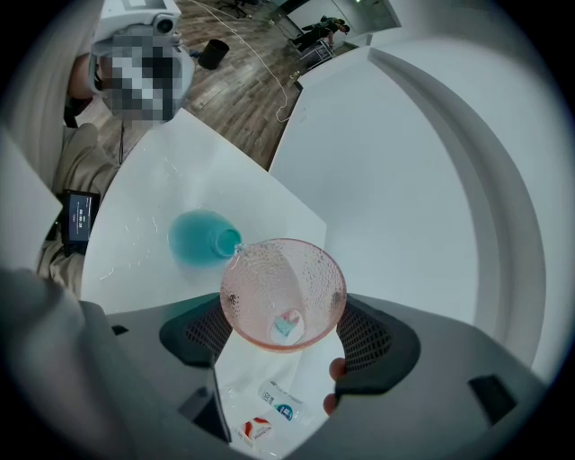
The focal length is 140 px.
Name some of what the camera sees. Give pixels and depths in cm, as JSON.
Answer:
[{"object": "teal container", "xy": [199, 237], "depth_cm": 11.3}, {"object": "pink cup", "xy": [282, 293], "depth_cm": 9.2}]

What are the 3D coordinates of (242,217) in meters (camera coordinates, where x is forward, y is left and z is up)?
(0.275, 0.089, 0.022)

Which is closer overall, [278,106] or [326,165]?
[326,165]

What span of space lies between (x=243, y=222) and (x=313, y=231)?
27.2cm

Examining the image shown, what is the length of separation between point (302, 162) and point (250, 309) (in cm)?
105.9

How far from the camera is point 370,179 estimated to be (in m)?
0.565

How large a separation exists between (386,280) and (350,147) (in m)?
0.758

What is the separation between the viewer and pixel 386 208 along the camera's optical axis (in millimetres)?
474

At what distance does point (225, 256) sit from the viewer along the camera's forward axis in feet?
0.348

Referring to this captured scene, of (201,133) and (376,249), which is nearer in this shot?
(201,133)

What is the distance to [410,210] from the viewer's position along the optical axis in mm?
407

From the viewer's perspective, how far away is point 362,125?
0.717m

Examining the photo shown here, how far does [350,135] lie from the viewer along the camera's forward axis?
752 mm

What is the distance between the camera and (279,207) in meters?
0.357

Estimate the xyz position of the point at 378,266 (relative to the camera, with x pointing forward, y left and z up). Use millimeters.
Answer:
(422, -339, -137)

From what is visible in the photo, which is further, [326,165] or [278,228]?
[326,165]

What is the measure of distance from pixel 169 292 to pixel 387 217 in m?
0.677

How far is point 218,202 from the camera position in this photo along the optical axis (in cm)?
23.9
